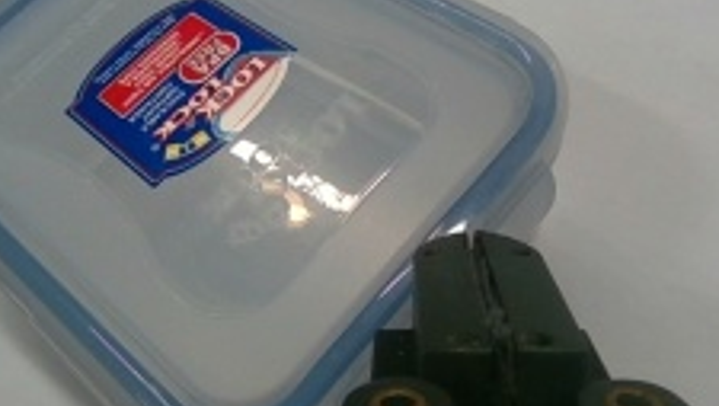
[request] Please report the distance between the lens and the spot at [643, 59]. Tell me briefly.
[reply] It's roughly 17.8 centimeters from the lens.
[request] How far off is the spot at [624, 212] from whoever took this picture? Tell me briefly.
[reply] It's 15.8 centimeters away.
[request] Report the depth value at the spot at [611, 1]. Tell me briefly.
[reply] The depth is 19.0 centimeters.
